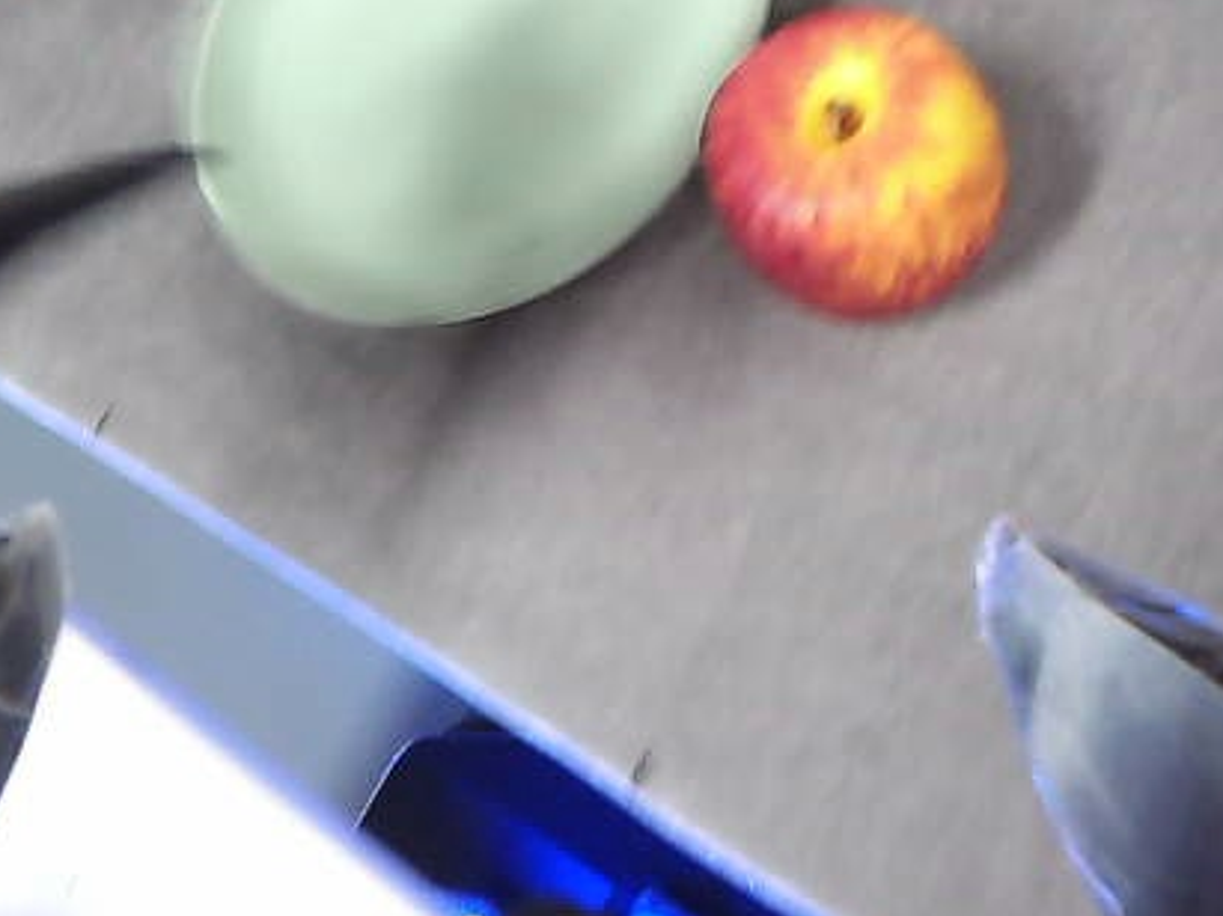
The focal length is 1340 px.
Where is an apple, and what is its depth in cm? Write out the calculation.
Position in the image: (855, 168)
Endpoints: (753, 54), (968, 268)
Size in the image = √((968 - 753)² + (268 - 54)²) = 303 px
Actual size ≈ 7.3 cm
Depth = focal length × actual size / size in the image = 1340 × 7.3 / 303 = 32.3 cm
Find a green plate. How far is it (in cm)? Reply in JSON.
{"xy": [465, 49], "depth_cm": 44.6}
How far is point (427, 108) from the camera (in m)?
0.444
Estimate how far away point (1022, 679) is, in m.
0.125
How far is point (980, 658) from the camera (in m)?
0.318
